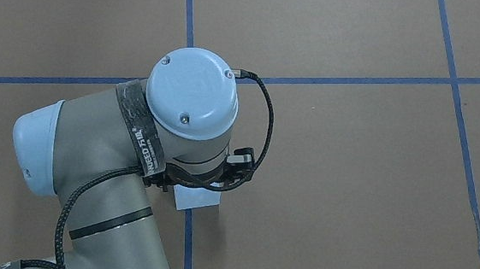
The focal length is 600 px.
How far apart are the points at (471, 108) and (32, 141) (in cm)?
67.1
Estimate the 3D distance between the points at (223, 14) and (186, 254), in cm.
38.3
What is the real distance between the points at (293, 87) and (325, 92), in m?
0.048
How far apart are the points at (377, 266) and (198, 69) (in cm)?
44.6
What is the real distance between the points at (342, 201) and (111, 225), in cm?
43.1
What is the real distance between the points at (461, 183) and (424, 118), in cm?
10.8
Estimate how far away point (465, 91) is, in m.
0.894
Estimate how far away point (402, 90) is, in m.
0.898
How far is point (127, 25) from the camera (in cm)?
93.3
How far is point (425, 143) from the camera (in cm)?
86.5
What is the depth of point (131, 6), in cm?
94.4
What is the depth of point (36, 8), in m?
0.938
